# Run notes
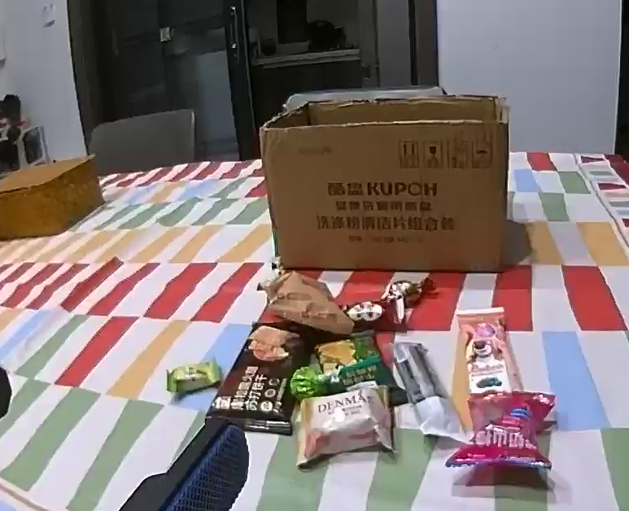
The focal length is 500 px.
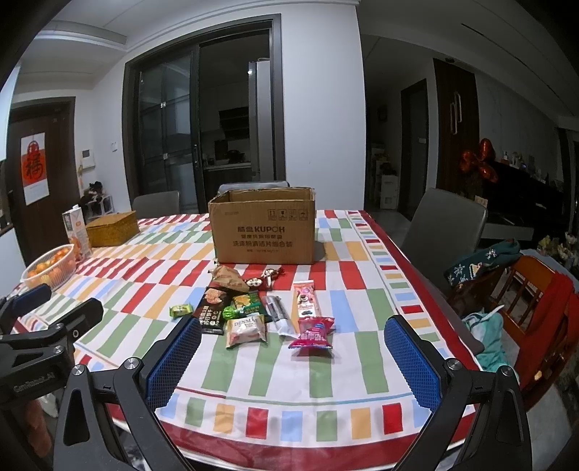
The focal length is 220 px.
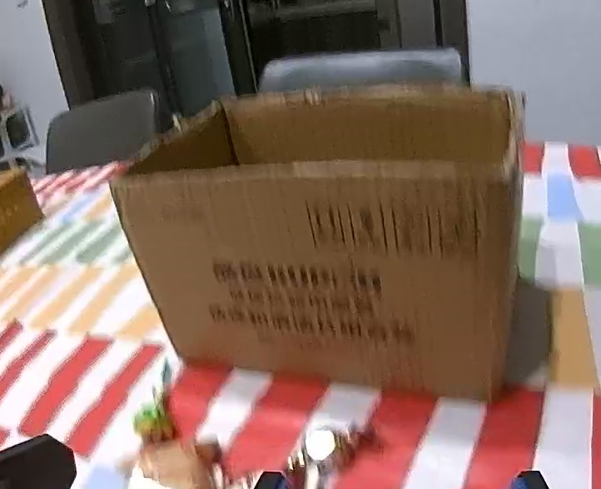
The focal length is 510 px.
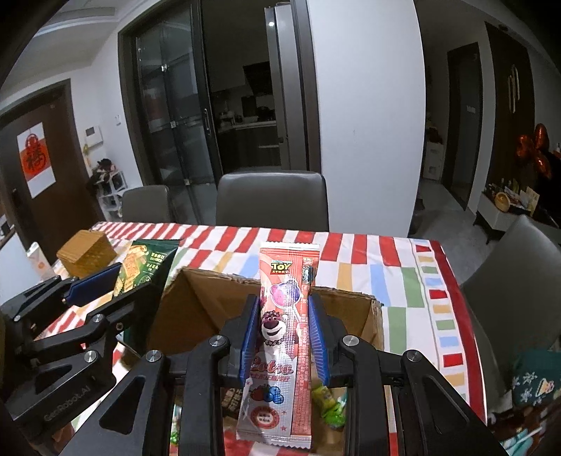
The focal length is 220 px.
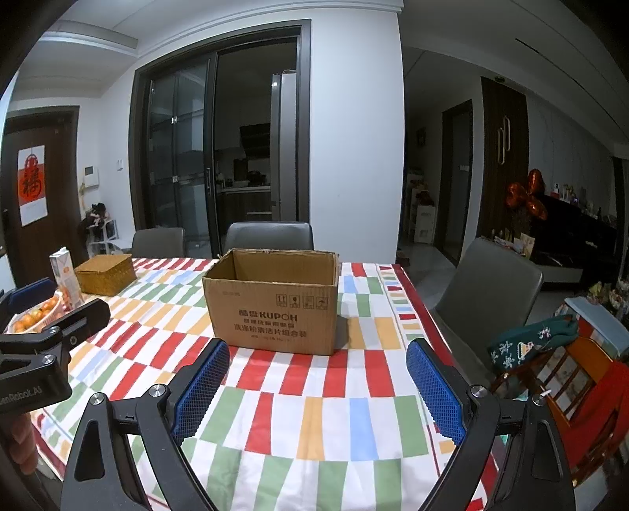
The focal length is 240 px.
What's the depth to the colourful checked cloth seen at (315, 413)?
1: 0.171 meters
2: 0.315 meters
2
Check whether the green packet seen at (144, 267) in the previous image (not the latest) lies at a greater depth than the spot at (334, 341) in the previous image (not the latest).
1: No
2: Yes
2
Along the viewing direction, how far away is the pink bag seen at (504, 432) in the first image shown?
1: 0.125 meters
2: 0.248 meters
2
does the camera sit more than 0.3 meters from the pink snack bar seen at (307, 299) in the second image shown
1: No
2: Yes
2
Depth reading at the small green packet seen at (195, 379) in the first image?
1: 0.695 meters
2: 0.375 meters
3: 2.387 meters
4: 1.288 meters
2
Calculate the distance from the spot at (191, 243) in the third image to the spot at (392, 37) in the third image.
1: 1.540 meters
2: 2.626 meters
1
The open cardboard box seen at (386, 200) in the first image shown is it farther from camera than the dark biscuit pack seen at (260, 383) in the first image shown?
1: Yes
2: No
1
